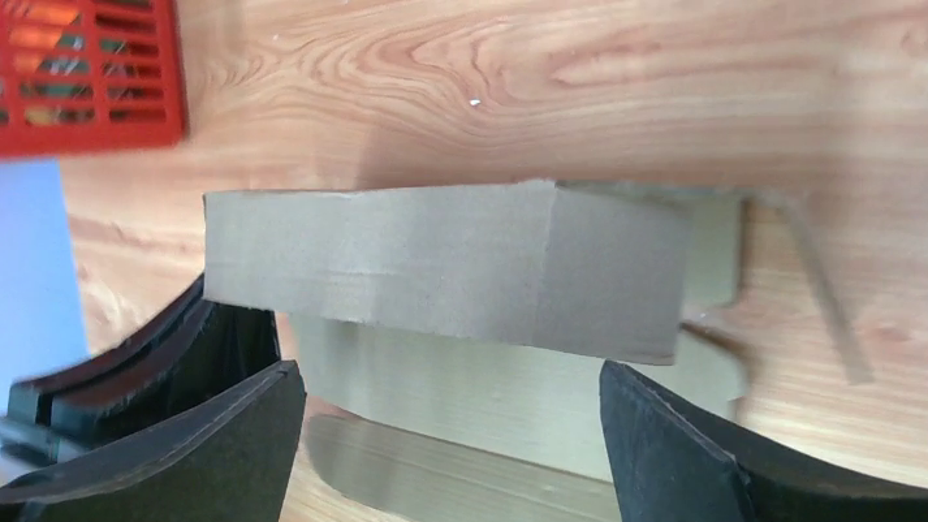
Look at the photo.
Which side of the fingers is the red basket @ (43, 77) on, and how far over in cm? Use signs: + is right.
-23.8

How far ahead of the fingertips, along the gripper's axis, is the red basket in cm?
23.5

